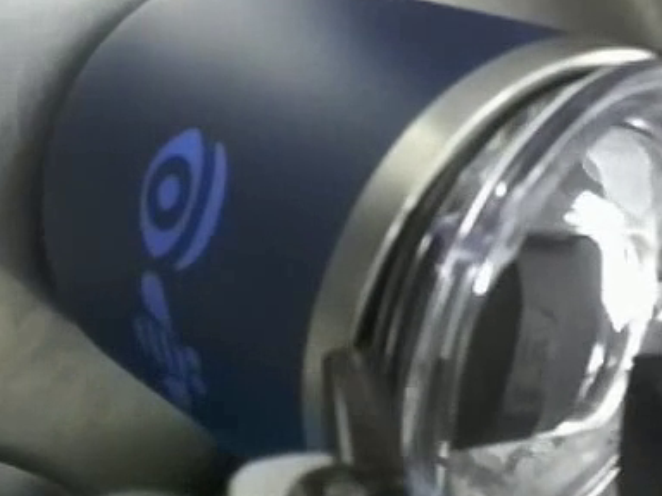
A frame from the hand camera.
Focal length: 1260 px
Please compare the spot at (504, 117) and the spot at (140, 414) and say which is nearer to the camera. Answer: spot at (504, 117)
How far does the blue logo at (181, 202) lie from the point of view of this shot (centimeters)? Answer: 19.0
Tell me the distance between the blue logo at (181, 202) and the spot at (619, 334). Answer in centimeters. Answer: 6.9
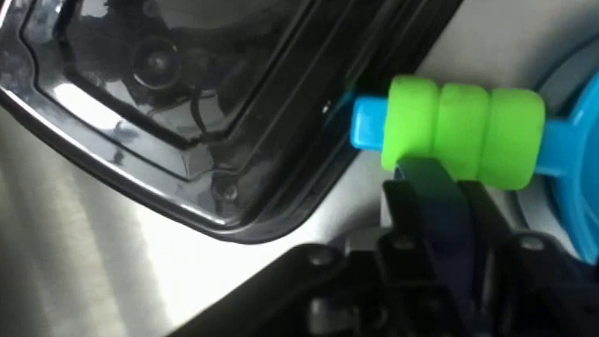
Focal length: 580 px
Please compare the green grip at (461, 128) and the spot at (428, 224) and say which is nearer to the camera. Answer: spot at (428, 224)
How far does the spot at (418, 112) lie from the point of view of this shot (centimeters)? Answer: 18.0
Tell me the distance between the spot at (207, 121) and the spot at (64, 249). Answer in centimeters. Answer: 10.8
